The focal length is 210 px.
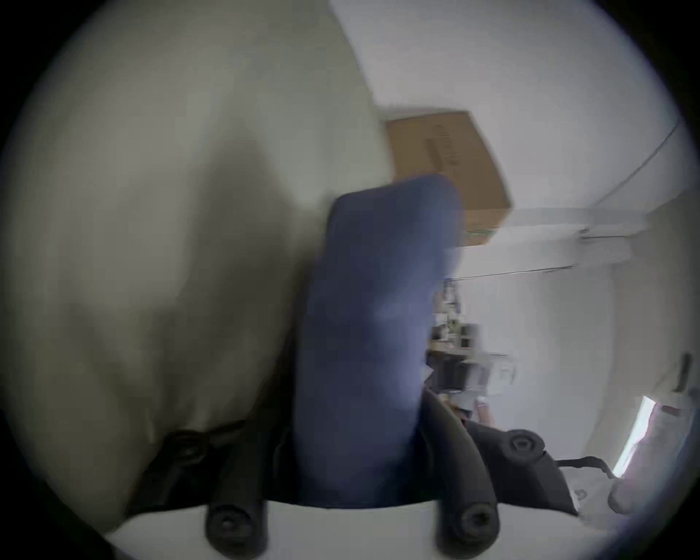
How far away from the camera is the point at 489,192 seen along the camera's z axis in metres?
0.689

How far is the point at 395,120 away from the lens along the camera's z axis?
34.43 inches

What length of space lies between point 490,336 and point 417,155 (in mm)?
3201

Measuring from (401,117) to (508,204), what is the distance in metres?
0.696

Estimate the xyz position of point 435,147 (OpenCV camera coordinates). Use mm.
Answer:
(400, -627, 793)

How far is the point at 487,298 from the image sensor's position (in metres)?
2.958

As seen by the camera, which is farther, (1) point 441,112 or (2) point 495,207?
(1) point 441,112

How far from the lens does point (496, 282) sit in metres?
2.931

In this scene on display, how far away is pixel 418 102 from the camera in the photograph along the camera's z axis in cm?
74.6

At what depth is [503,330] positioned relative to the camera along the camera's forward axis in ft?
9.050

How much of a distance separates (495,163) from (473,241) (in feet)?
1.581

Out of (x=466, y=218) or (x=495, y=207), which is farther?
(x=466, y=218)

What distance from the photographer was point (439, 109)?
2.524 feet

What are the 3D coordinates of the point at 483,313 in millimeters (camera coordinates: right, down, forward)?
(2203, 533, 2946)

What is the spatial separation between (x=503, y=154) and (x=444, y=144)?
2.276 feet

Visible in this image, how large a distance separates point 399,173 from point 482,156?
411 mm

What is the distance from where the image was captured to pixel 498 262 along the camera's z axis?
9.213 feet

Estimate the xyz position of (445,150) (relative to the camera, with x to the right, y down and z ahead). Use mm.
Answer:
(442, -608, 775)

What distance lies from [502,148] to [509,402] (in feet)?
12.058

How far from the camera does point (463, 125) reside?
0.753 metres
